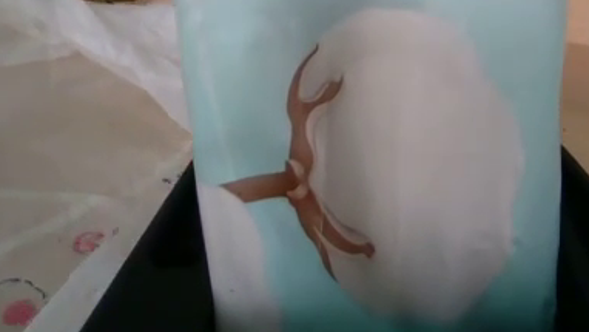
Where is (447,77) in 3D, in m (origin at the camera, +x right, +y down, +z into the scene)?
(0.024, -0.014, 0.076)

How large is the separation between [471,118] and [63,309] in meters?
0.163

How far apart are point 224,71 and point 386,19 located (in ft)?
0.090

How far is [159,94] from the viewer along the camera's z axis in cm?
35.4

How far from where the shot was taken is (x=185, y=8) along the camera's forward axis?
84 millimetres

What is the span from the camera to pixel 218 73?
3.26 inches

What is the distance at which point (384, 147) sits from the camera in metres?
0.078

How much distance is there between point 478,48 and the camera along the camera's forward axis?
0.246 ft

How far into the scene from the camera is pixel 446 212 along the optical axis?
7.8cm

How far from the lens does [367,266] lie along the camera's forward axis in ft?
0.262

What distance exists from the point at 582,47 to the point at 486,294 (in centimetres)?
48.2

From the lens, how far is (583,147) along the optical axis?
33.9 centimetres

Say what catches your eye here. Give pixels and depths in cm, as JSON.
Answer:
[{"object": "pack", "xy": [380, 135], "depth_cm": 7.8}]

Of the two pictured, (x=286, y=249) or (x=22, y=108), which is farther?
(x=22, y=108)

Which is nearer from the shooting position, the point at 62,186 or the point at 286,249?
the point at 286,249

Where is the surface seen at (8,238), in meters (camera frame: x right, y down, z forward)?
(-0.155, 0.039, 0.291)

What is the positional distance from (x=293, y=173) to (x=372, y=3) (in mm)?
30
